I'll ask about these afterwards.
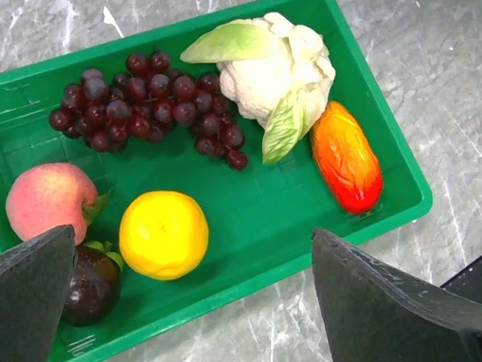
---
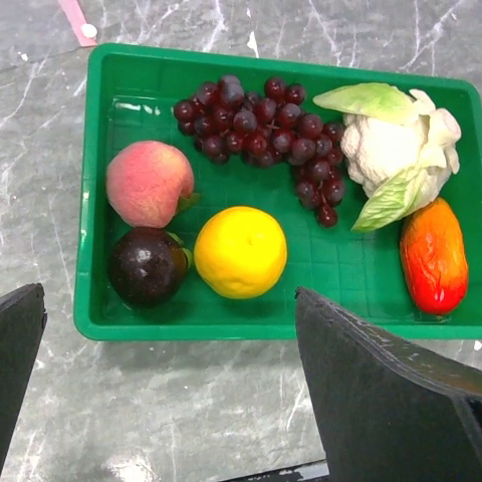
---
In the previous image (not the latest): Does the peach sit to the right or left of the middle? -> left
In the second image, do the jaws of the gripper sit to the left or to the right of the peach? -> right
